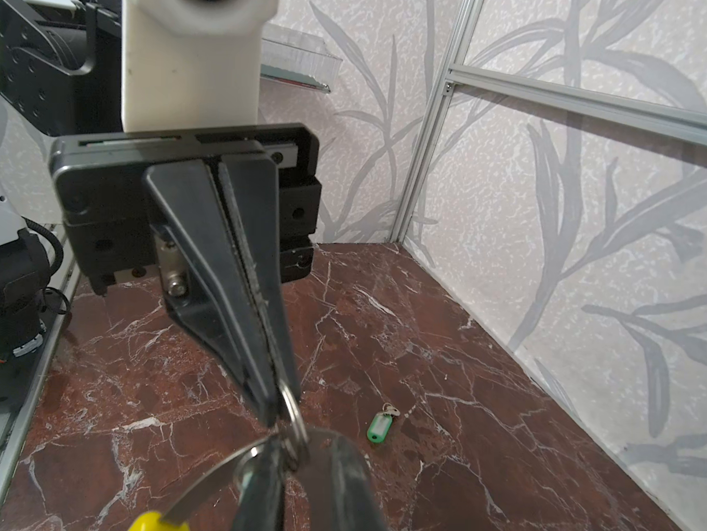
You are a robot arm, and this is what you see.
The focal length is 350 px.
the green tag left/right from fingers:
102 mm right
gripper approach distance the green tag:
244 mm
